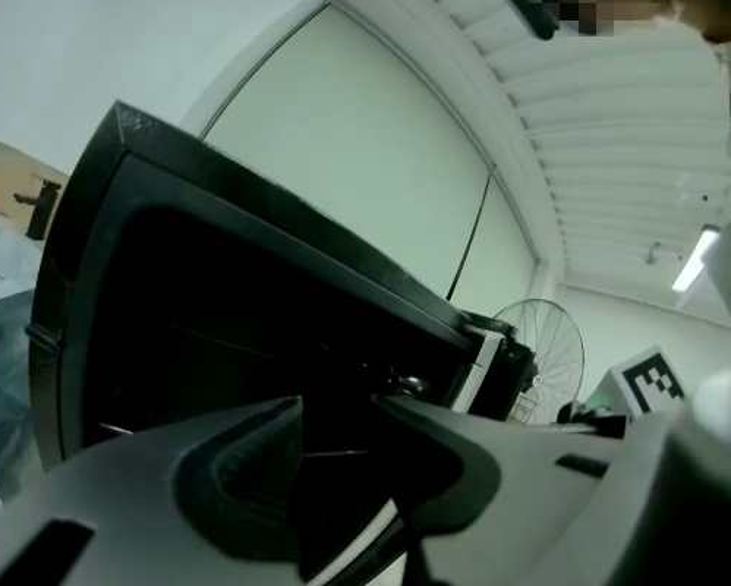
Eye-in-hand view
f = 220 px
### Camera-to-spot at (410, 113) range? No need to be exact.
The camera is 1.13 meters from the spot at (410, 113).

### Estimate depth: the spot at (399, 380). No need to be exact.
The depth is 0.26 meters.

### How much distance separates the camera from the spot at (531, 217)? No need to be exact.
The camera is 2.10 meters from the spot at (531, 217).

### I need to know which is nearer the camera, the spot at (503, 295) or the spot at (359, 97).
Pretty sure it's the spot at (359, 97).

